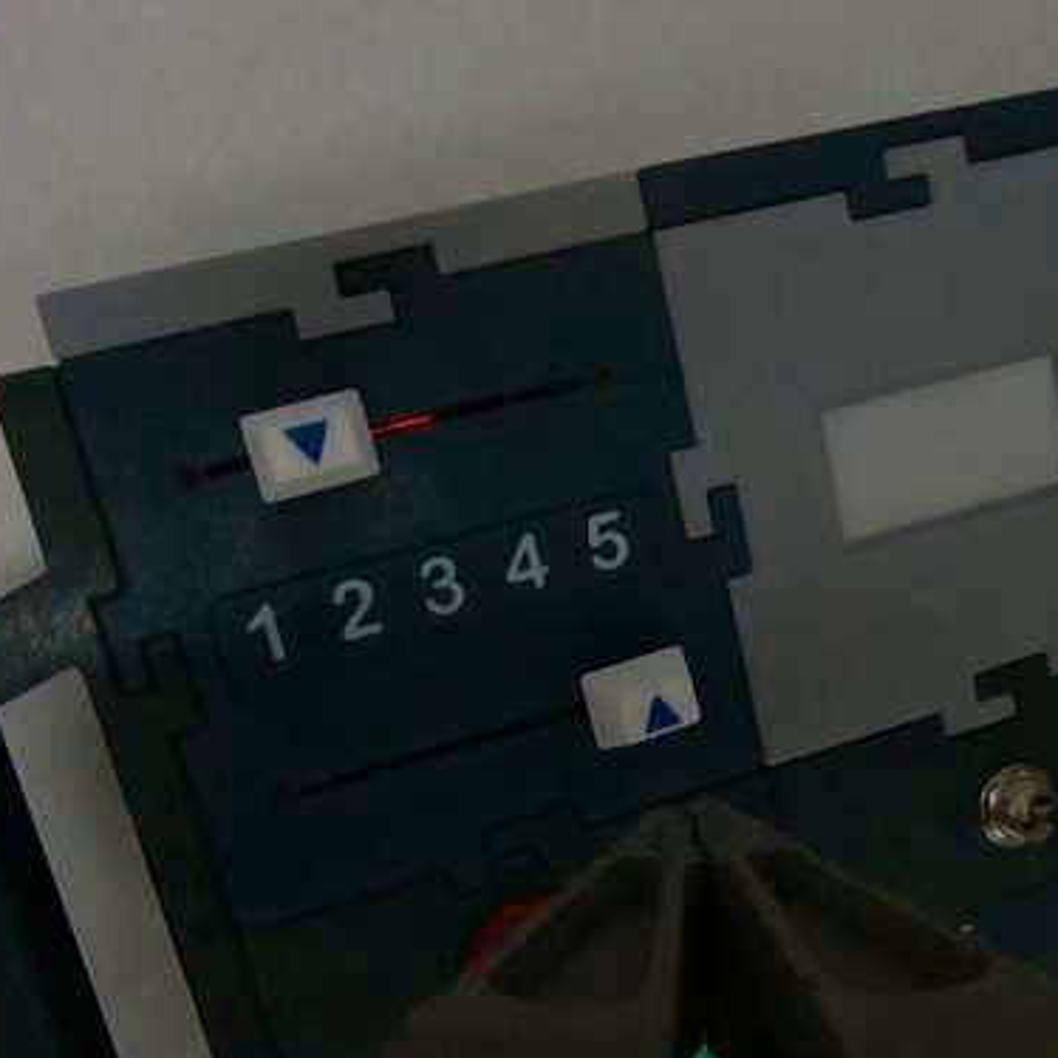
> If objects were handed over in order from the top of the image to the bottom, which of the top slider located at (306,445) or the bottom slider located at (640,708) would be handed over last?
the bottom slider
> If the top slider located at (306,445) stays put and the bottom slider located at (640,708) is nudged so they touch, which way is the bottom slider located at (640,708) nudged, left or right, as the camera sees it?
left
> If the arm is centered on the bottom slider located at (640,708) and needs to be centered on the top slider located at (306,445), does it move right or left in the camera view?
left
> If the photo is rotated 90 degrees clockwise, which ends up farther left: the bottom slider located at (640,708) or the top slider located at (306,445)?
the bottom slider
